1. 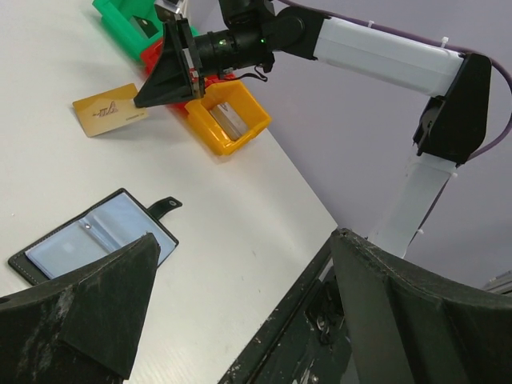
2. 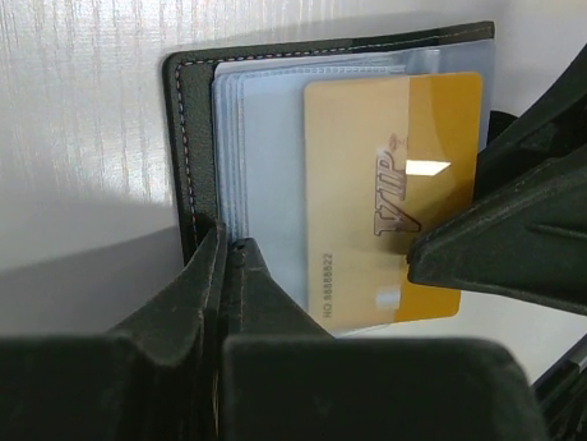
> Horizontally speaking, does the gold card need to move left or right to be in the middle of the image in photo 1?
right
